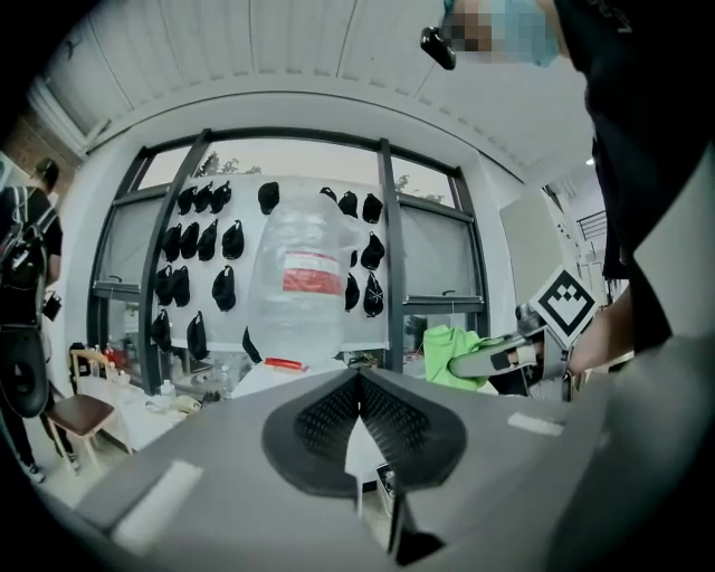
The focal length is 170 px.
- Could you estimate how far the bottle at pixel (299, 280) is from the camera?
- Roughly 37.9 cm.
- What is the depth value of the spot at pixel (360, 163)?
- It's about 129.9 cm away.
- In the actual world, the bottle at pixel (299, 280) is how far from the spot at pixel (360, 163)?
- They're about 141.7 cm apart.
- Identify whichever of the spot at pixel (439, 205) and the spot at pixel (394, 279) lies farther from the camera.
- The spot at pixel (439, 205), by depth.
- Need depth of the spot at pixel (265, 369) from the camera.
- The camera is 39.7 cm from the spot at pixel (265, 369).
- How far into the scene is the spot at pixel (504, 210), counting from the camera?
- Somewhere near 109.8 cm.
